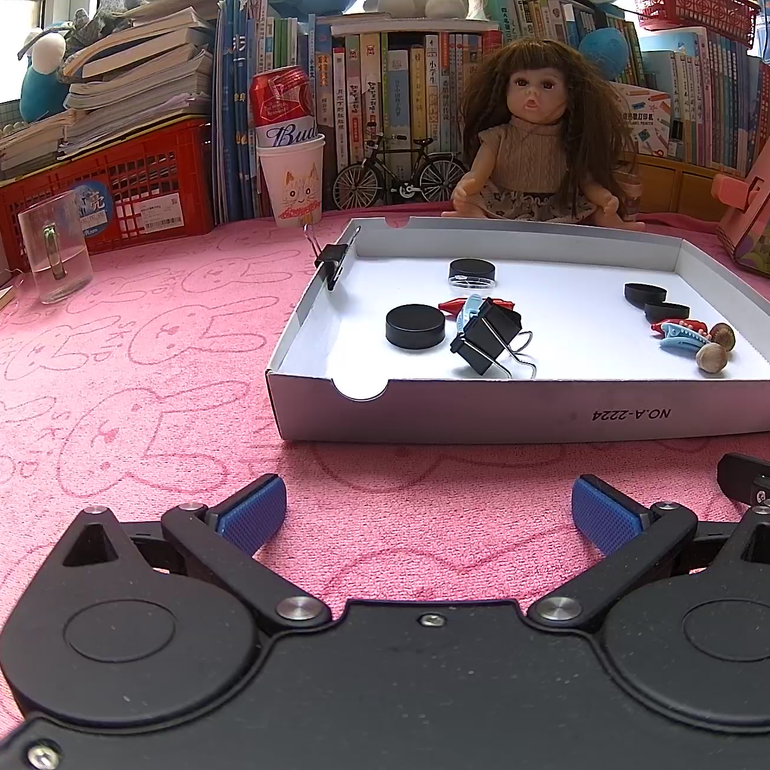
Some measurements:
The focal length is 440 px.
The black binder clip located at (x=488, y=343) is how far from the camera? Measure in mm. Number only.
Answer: 211
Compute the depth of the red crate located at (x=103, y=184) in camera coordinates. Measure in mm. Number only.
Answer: 410
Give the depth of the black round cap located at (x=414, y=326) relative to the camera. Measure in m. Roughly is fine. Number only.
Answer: 0.24
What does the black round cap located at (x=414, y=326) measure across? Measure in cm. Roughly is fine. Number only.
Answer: 3
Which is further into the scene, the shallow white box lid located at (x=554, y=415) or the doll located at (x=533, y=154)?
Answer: doll
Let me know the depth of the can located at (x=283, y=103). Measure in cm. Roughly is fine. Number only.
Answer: 37
